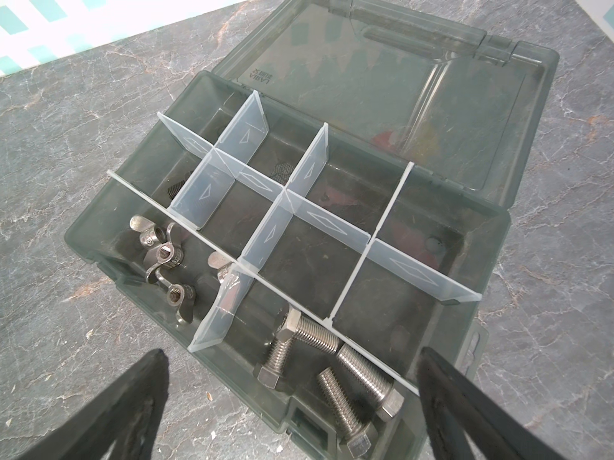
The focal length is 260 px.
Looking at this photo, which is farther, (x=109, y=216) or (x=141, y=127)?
(x=141, y=127)

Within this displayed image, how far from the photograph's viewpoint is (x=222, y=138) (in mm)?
212

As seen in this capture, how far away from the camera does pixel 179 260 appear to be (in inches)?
9.27

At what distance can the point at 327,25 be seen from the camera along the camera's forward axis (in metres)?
0.32

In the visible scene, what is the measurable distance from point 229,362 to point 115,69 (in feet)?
1.27

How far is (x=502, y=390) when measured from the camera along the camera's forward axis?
7.88 inches

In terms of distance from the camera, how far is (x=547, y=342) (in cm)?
20.7

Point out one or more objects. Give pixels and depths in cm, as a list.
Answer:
- open grey-green organizer box (89, 239): 22.3 cm

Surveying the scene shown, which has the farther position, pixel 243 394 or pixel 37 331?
pixel 37 331

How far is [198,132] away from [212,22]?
0.602ft

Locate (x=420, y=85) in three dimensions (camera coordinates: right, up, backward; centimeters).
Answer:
(12.1, 14.7, -28.2)

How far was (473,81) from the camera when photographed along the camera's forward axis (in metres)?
0.28

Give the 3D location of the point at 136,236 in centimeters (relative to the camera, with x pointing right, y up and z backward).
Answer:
(-17.4, -0.6, -25.3)

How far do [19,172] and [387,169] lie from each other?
42.6 centimetres

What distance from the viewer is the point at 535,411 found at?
0.20m

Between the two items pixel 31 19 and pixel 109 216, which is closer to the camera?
pixel 109 216

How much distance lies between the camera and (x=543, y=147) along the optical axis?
0.25 meters

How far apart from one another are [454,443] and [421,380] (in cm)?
1.7
